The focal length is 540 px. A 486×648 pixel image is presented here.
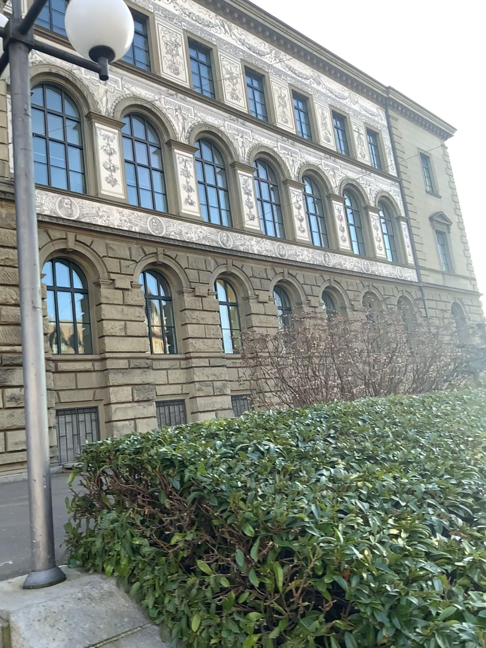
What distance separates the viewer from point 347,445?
9.10 feet

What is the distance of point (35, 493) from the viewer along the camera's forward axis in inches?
110

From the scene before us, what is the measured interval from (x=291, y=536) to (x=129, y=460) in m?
1.06

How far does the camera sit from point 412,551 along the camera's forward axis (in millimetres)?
1971

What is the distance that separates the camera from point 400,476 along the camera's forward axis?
2.52 metres

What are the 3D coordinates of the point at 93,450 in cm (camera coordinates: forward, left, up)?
(314, 86, -78)

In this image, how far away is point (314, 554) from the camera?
76.8 inches

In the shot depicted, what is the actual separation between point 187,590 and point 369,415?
62.3 inches

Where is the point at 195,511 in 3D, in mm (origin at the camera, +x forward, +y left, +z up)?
(2387, 208, -861)

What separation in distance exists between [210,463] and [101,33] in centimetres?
306

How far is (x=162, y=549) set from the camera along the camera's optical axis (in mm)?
2471

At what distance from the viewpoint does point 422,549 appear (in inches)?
77.9

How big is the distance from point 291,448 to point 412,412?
3.93ft

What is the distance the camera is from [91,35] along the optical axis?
3738mm

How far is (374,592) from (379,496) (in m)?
0.57

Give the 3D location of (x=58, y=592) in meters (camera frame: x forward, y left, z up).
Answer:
(2.56, 0.87, -1.31)

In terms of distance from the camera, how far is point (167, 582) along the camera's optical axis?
93.5 inches
